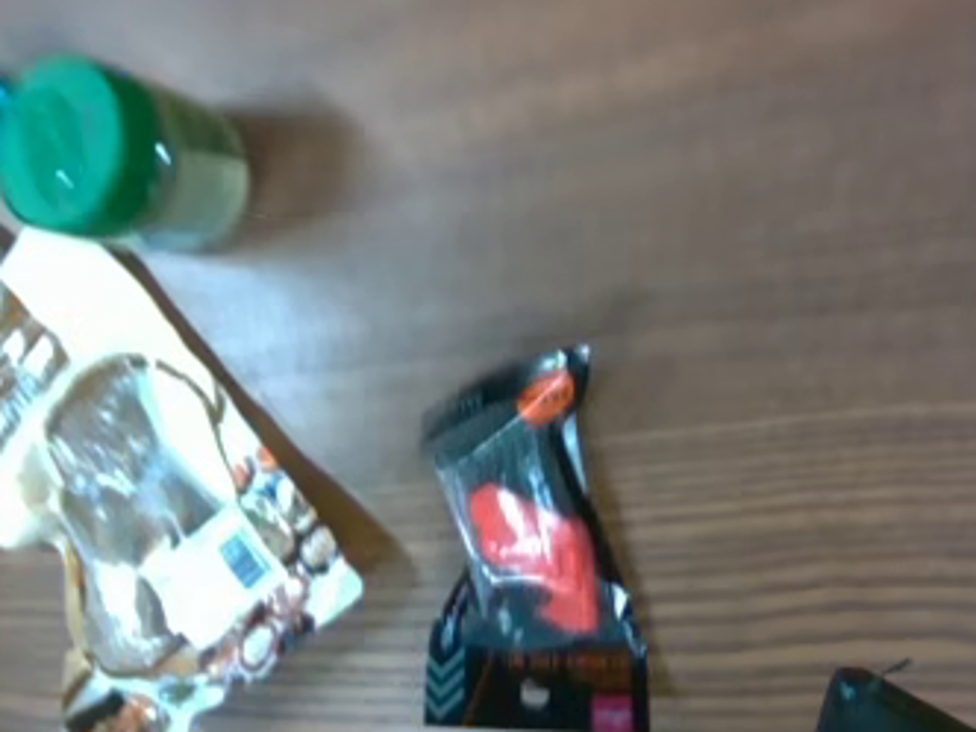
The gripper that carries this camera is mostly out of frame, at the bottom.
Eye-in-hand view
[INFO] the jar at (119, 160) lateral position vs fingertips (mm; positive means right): -84
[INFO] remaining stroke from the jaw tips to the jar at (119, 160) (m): 0.259
